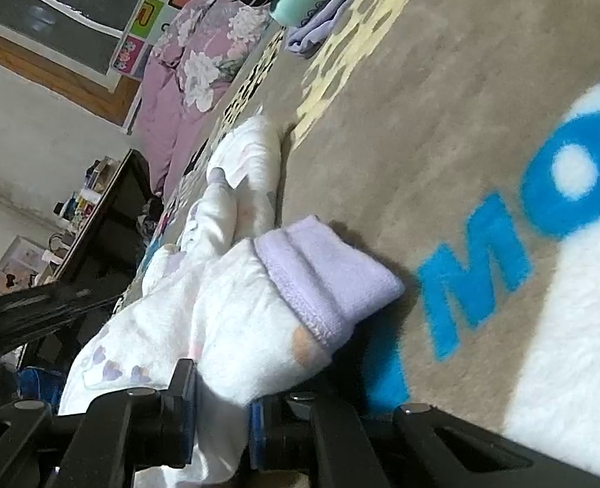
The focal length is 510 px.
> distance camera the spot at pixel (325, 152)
25.8cm
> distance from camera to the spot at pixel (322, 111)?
31.4cm
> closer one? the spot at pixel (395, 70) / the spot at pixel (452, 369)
the spot at pixel (452, 369)
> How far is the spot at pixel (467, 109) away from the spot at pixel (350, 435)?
10.7cm
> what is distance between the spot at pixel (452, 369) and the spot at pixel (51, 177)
243.4cm
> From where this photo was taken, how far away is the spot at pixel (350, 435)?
7.9cm
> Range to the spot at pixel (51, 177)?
219.5cm
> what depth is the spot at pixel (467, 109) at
14.7cm
